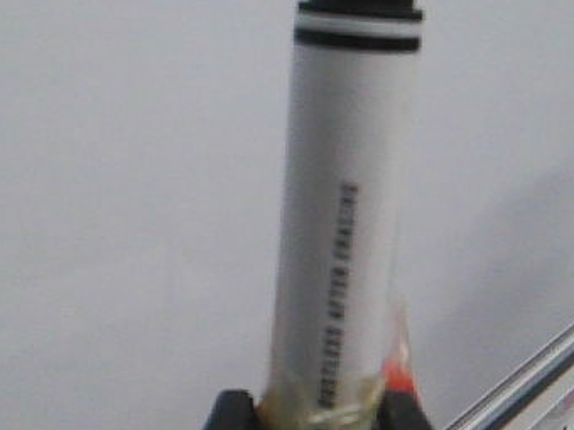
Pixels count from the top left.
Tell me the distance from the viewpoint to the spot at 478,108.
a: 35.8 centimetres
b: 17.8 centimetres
a
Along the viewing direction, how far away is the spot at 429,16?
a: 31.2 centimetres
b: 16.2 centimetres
a
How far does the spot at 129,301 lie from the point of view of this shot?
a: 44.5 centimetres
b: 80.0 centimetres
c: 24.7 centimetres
c
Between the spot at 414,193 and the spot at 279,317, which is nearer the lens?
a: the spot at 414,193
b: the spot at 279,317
b
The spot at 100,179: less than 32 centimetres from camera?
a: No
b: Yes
b
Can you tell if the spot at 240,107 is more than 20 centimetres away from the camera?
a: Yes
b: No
a
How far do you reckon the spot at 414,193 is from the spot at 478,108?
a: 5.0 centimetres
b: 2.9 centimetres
a
